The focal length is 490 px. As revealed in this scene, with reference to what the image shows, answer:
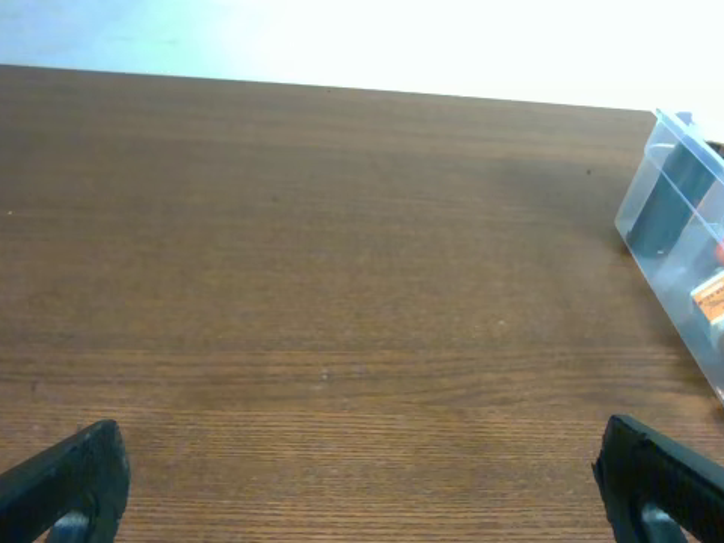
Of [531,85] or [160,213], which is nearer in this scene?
[160,213]

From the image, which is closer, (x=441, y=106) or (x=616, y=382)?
(x=616, y=382)

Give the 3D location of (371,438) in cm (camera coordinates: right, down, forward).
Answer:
(0.5, 8.1, 23.8)

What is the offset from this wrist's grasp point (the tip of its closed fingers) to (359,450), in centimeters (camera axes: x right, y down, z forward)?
(-0.1, 5.1, 13.8)

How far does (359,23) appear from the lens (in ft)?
1.733

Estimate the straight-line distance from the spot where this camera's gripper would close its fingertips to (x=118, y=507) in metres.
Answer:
0.048

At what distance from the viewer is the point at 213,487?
214mm

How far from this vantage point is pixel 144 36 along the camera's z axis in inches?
21.02

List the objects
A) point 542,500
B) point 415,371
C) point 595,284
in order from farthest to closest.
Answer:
point 595,284
point 415,371
point 542,500

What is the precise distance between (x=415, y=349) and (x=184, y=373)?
0.127m

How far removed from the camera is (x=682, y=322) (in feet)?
1.000

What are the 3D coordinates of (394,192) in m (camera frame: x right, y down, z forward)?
(0.027, -0.065, 0.406)

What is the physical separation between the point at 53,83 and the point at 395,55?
0.367 metres

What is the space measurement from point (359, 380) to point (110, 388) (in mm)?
127

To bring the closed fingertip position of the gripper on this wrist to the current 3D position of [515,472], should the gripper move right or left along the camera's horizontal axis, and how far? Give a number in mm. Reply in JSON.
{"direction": "right", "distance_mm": 72}

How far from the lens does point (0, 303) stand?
0.283 m

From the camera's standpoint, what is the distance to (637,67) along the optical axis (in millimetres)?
561

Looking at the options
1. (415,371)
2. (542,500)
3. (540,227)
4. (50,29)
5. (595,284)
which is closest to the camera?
(542,500)

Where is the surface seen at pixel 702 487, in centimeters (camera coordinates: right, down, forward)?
(4.7, 3.0, 6.7)

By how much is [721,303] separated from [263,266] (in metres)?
0.277

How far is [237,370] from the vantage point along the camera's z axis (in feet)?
0.859

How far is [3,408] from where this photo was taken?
23.4 centimetres

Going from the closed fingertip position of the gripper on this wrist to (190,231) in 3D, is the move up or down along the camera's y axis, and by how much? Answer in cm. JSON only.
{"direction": "up", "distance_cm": 6.2}

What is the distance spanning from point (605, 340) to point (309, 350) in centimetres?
18.1

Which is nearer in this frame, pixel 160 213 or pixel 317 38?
pixel 160 213

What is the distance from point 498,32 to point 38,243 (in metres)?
0.487

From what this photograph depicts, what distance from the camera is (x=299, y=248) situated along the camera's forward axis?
1.123ft
